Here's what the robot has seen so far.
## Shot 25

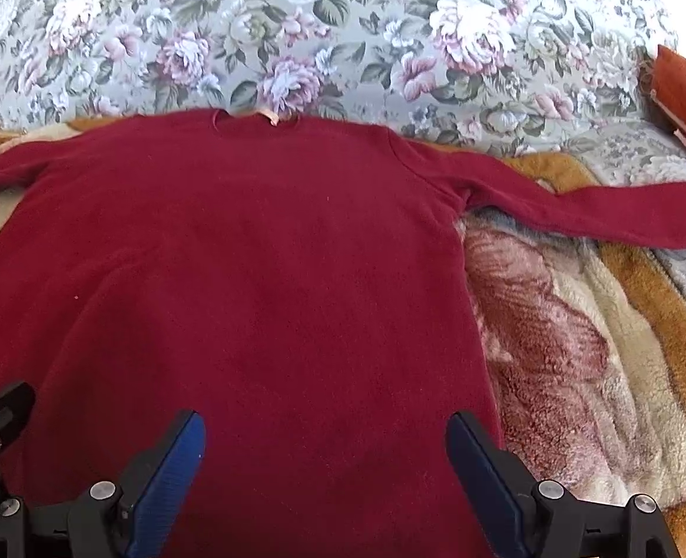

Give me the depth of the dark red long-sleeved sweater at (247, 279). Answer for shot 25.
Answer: I'd estimate 18.2 cm.
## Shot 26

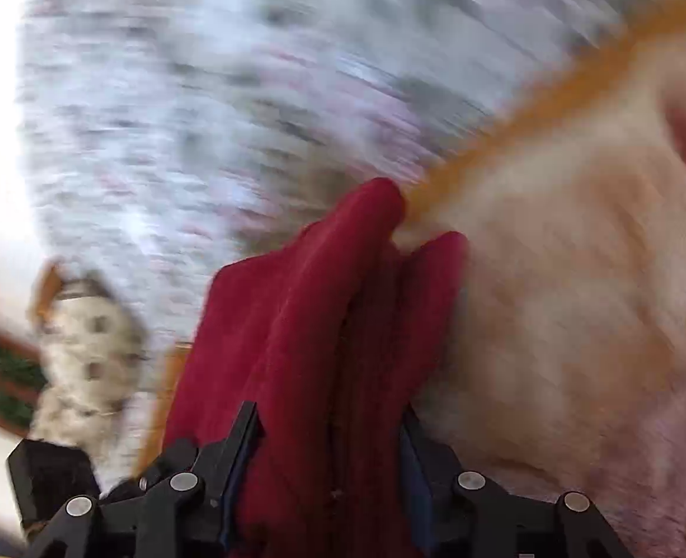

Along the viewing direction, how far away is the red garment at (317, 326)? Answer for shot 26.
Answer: I'd estimate 9.9 cm.
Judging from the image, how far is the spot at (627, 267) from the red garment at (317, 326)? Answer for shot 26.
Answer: That's roughly 9.8 cm.
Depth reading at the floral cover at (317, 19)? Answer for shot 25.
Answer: That's 38.1 cm.
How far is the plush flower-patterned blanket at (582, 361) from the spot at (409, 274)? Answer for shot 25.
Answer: That's roughly 12.3 cm.
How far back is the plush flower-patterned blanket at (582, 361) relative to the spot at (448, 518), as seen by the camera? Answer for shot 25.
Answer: Roughly 7.4 cm.
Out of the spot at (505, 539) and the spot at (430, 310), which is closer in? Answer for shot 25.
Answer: Closer: the spot at (505, 539)
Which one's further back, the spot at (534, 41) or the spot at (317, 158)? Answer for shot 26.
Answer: The spot at (317, 158) is further away.
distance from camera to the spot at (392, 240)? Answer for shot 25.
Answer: 22.4 cm from the camera.
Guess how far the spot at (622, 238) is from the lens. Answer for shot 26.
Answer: Somewhere near 9.3 cm.
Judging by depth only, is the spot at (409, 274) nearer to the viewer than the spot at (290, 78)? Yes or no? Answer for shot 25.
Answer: yes
